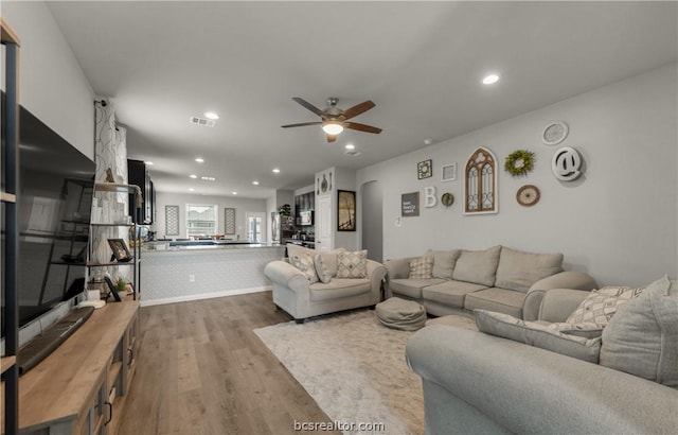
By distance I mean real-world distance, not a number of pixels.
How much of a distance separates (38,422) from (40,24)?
210 cm

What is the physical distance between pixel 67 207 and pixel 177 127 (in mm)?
2595

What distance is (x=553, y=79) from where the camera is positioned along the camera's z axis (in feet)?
8.52

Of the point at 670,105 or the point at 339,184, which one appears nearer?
the point at 670,105

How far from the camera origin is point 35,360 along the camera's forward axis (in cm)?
117

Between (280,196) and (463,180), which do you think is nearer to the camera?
(463,180)

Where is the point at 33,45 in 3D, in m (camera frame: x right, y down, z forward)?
(-1.71, -0.96, 1.54)

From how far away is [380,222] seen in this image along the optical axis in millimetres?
6969

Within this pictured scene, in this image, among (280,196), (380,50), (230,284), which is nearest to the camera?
(380,50)

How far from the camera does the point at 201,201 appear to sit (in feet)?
36.7

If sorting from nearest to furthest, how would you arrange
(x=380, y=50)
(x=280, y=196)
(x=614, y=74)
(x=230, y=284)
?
(x=380, y=50)
(x=614, y=74)
(x=230, y=284)
(x=280, y=196)

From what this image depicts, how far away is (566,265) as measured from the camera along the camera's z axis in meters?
3.06

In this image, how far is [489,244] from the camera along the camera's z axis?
3.78 meters

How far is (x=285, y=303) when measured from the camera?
3678mm

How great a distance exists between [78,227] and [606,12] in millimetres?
3661

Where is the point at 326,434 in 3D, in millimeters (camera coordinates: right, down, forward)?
(-72, 1282, 1630)

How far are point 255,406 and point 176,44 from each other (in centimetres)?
267

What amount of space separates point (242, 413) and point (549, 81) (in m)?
3.79

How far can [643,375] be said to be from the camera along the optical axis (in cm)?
90

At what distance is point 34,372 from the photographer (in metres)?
1.13

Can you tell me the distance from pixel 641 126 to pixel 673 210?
803 millimetres

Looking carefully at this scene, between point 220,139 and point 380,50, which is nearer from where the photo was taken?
point 380,50

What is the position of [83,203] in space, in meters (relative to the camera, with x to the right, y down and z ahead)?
(-1.65, -0.09, 1.77)
